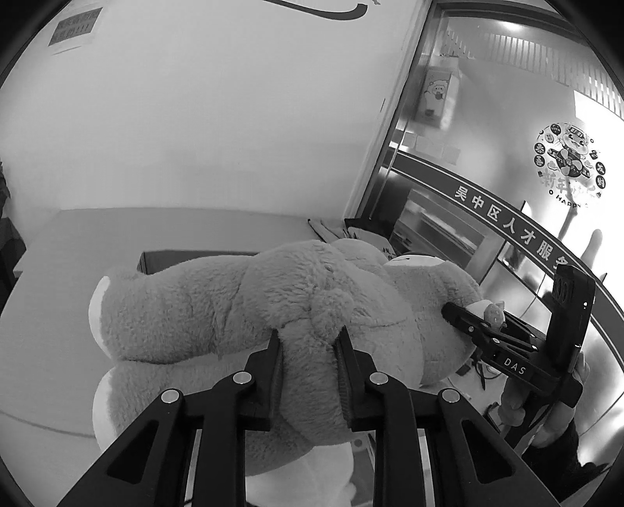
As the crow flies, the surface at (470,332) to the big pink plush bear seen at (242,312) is 19 cm.
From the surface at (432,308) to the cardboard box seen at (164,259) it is 45 cm.
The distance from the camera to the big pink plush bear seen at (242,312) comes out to 14 cm.
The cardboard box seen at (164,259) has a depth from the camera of 40 cm.
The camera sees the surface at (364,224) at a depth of 103 cm.
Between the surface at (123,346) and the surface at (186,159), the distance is 82 cm.
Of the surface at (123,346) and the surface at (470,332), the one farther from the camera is the surface at (470,332).
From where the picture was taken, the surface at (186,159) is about 72 cm away.
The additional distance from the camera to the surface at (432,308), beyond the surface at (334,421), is 9 cm.
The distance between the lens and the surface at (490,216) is 65 cm.
